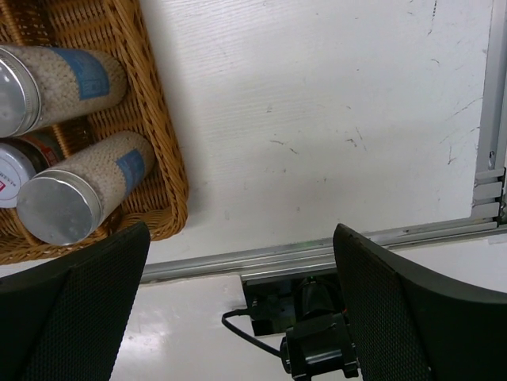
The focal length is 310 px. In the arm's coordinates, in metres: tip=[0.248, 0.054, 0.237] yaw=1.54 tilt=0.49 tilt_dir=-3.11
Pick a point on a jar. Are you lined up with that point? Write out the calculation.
Jar: pixel (50, 85)
Where the gripper would land: (256, 132)
Gap right in the picture ≈ -0.142 m
Gap up in the picture ≈ 0.060 m
Picture right, in the arm's axes = (cos(yaw), sin(yaw)) = (cos(1.54), sin(1.54)) = (0.031, 1.000)
Picture up, in the arm's axes = (-sin(yaw), cos(yaw)) = (-1.000, 0.031)
Move = gap right × picture right + gap up × picture up = -0.142 × (0.031, 1.000) + 0.060 × (-1.000, 0.031) = (-0.064, -0.140) m
Target = tip + move = (0.248, 0.054) + (-0.064, -0.140) = (0.184, -0.086) m
Distance to move = √((-0.064)² + (-0.140)²) = 0.154 m
Lined up (within 0.02 m)? 0.154 ≥ 0.02, so no
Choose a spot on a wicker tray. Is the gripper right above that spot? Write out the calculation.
Wicker tray: pixel (62, 27)
Where the gripper would land: (256, 132)
Gap right in the picture ≈ -0.199 m
Gap up in the picture ≈ 0.108 m
Picture right, in the arm's axes = (cos(yaw), sin(yaw)) = (cos(1.54), sin(1.54)) = (0.031, 1.000)
Picture up, in the arm's axes = (-sin(yaw), cos(yaw)) = (-1.000, 0.031)
Move = gap right × picture right + gap up × picture up = -0.199 × (0.031, 1.000) + 0.108 × (-1.000, 0.031) = (-0.114, -0.196) m
Target = tip + move = (0.248, 0.054) + (-0.114, -0.196) = (0.134, -0.142) m
Distance to move = √((-0.114)² + (-0.196)²) = 0.227 m
Lined up (within 0.02 m)? 0.227 ≥ 0.02, so no
